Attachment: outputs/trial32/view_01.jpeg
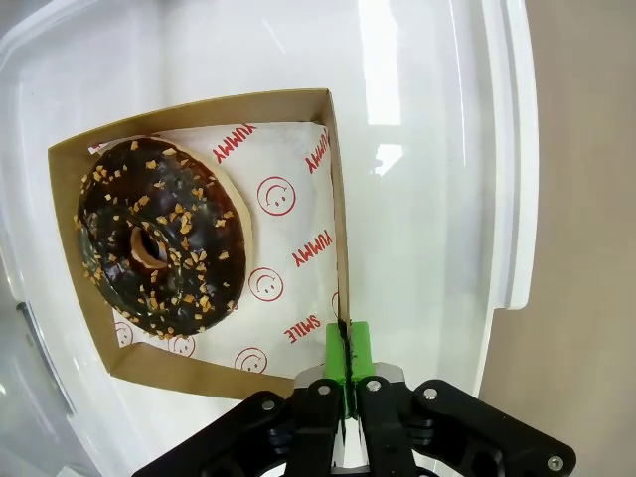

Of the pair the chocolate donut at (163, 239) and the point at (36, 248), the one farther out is the point at (36, 248).
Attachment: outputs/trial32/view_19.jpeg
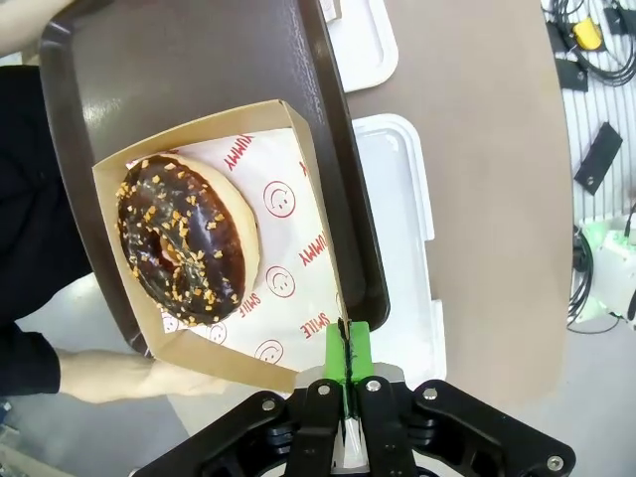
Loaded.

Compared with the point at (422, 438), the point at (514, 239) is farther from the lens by 40.4 cm.
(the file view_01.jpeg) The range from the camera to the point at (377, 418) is 8.7 cm.
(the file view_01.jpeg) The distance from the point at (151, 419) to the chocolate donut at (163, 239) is 16.7 cm.
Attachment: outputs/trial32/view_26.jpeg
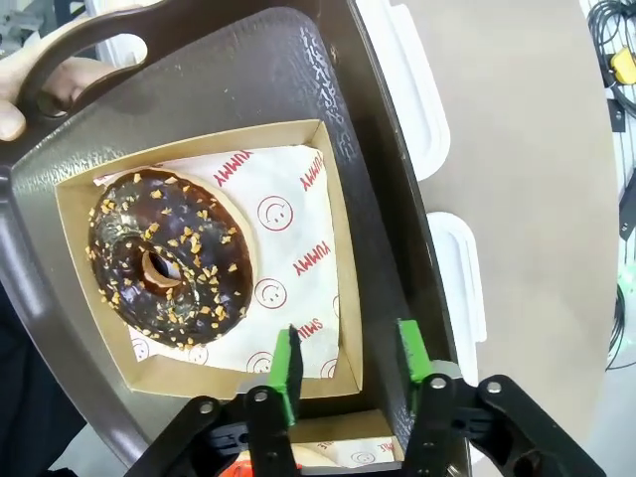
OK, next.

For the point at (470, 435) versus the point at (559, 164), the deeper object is the point at (559, 164).
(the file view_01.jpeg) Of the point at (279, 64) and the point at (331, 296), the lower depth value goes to the point at (279, 64).
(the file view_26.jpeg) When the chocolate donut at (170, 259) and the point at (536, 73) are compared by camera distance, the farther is the point at (536, 73).
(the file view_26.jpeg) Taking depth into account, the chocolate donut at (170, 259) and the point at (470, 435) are 14.1 cm apart.
